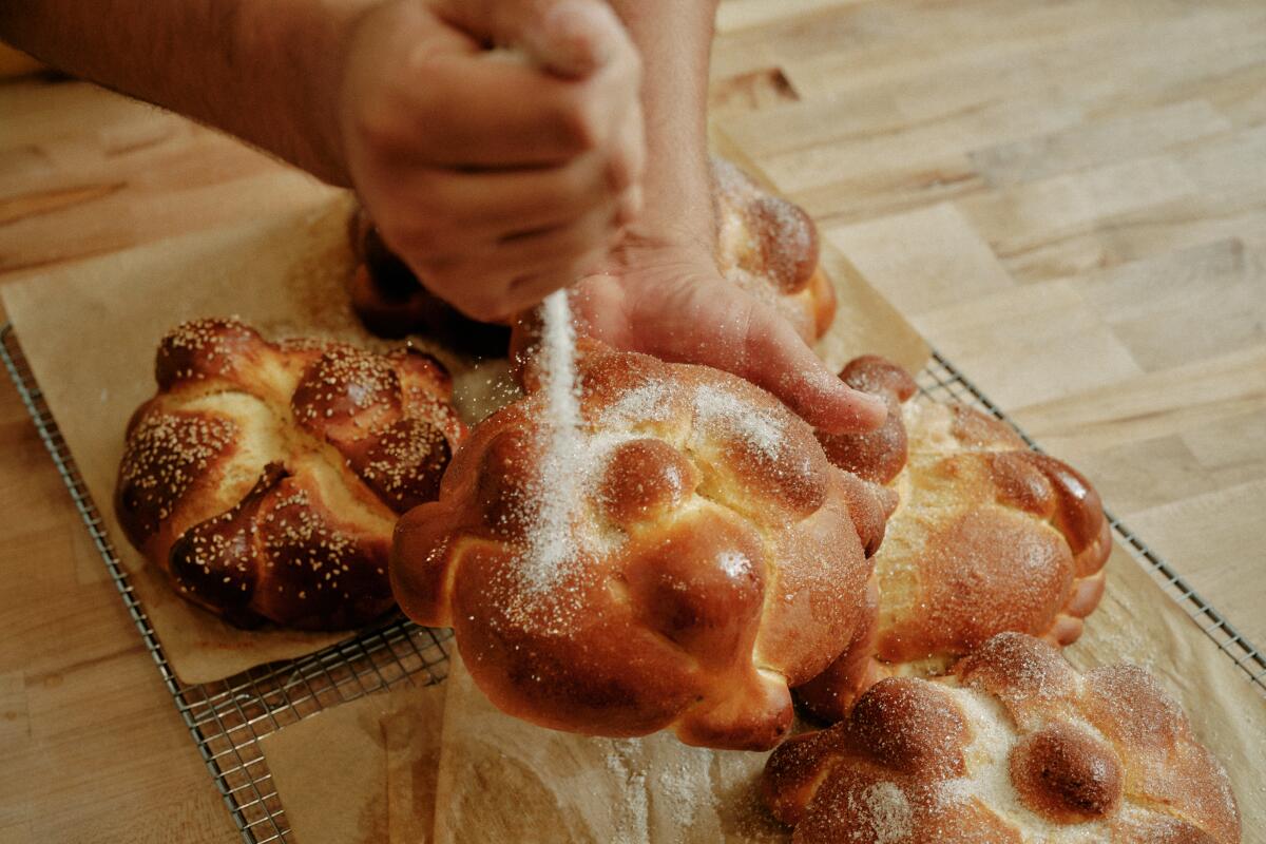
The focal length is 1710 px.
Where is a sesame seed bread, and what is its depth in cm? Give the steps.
Location: (281, 471)
Endpoints: (119, 514), (461, 423)
Size in the image = √((461 − 119)² + (514 − 423)²) = 354 px
Real size ≈ 13.5 cm
Depth = focal length × real size / size in the image = 1710 × 13.5 / 354 = 65.2 cm
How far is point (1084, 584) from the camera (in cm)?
63.3
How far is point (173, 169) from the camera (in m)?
0.841
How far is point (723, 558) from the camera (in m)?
0.500
